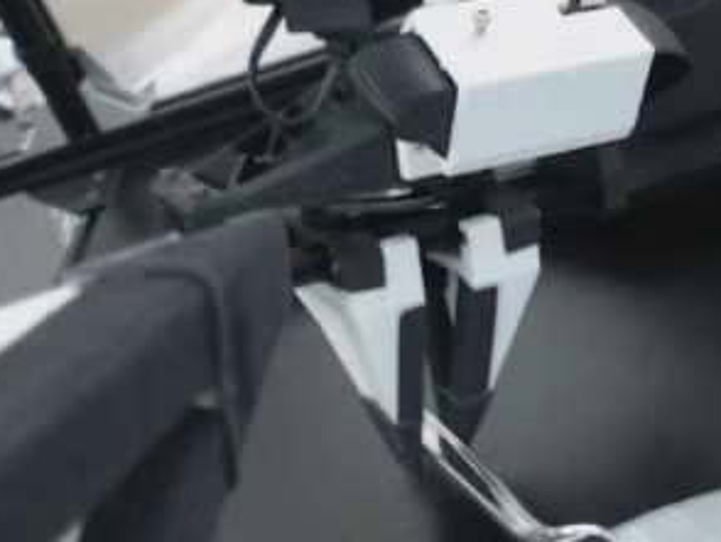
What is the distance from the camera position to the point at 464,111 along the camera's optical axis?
41.0 centimetres

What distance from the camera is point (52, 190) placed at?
2.804ft

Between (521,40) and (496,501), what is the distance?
166 mm

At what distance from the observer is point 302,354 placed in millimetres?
637

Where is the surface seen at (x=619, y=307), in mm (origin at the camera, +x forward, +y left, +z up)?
(581, -97, -14)

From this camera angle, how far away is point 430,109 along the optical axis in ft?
1.34

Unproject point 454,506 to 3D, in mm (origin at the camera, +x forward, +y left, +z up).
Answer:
(527, -32, -79)

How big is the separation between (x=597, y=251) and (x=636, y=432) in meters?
0.12

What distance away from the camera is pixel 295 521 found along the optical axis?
21.77 inches

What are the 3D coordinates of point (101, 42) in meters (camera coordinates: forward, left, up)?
(0.855, 0.139, 0.123)

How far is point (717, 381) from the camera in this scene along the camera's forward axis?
1.721 feet

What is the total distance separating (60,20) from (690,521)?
1.641 ft

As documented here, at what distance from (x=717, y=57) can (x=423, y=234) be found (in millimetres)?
190

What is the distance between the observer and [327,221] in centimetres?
45.3

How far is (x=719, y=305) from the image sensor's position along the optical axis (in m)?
0.56

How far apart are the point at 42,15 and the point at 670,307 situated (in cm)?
40.5

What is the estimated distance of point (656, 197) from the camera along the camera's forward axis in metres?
0.61
